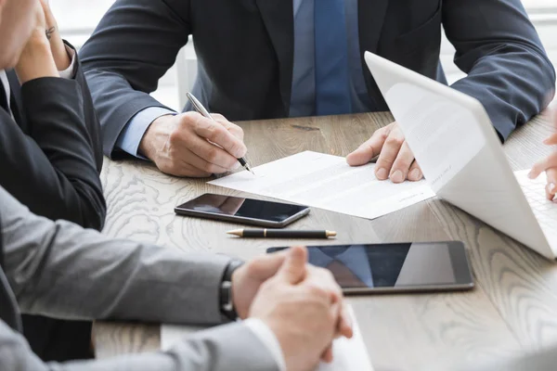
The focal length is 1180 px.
Query: Along the viewing direction, how far away is the wristwatch located at x=228, y=290, in m? Number only.
Result: 1.18
Query: Along the viewing direction, how far away is the silver pen located at x=208, y=116, in m? Number only.
Result: 1.64
Query: Along the viewing direction, how far away is the white paper document located at x=328, y=185, in m? Number only.
Result: 1.52
